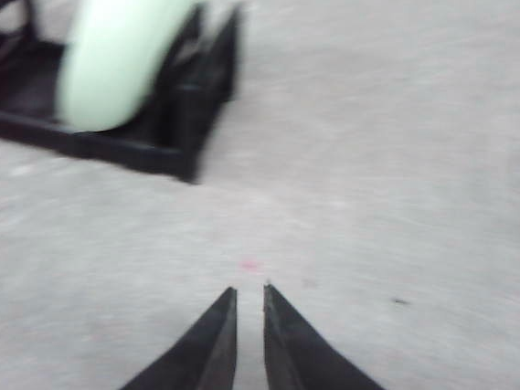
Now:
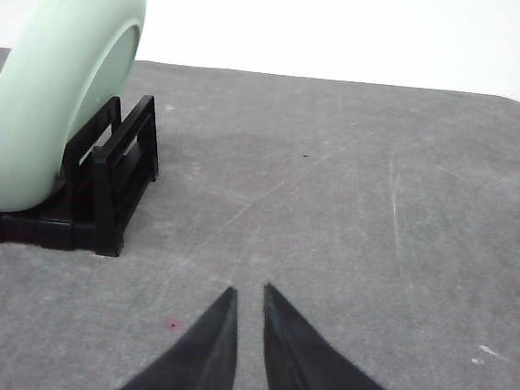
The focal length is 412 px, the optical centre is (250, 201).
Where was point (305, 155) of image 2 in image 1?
[402, 79]
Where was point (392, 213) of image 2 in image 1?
[496, 160]
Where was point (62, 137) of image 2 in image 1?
[149, 62]
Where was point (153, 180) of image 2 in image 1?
[233, 100]
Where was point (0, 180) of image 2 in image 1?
[87, 106]
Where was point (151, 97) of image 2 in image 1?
[235, 6]
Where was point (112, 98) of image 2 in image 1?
[198, 7]
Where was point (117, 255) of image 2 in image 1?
[197, 183]
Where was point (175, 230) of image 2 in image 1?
[255, 161]
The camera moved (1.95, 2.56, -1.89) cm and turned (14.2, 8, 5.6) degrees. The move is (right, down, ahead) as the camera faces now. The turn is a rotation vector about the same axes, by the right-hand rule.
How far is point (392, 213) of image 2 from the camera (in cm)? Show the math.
Match in image 1: (496, 160)
Lens distortion: small
With the camera's turn undone = (496, 160) rotated by (-14.2, -8, -5.6) degrees = (423, 242)
Disparity in x = 423 - 392 = 31 px
Pixels from centre = 423 - 250 = 173 px
Depth = (focal length * move right - pixels from centre * move ahead) / disparity = (412 * 1.95 - 173 * (-1.89)) / 31 = (803.4 - (-326.97)) / 31 = 1130.37 / 31 = 36.5 cm
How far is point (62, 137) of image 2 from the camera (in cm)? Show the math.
Match in image 1: (149, 62)
Lens distortion: small
With the camera's turn undone = (149, 62) rotated by (-14.2, -8, -5.6) degrees = (84, 178)
Disparity in y = 178 - 137 = 41 px
Pixels from centre = 178 - 201 = -23 px
Depth = (focal length * move down - pixels from centre * move ahead) / disparity = (412 * 2.56 - (-23) * (-1.89)) / 41 = (1054.72 - 43.47) / 41 = 1011.25 / 41 = 24.7 cm
